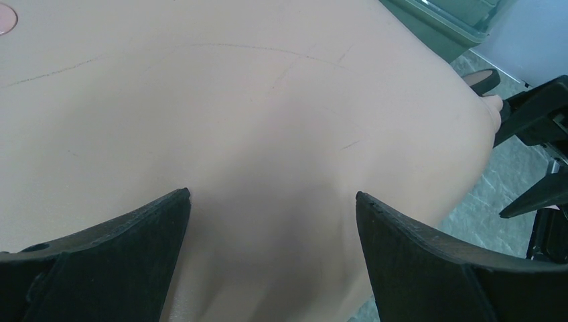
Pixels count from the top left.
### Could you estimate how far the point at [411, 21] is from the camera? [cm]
~47.1 cm.

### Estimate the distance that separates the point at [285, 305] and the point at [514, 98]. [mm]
~301 mm.

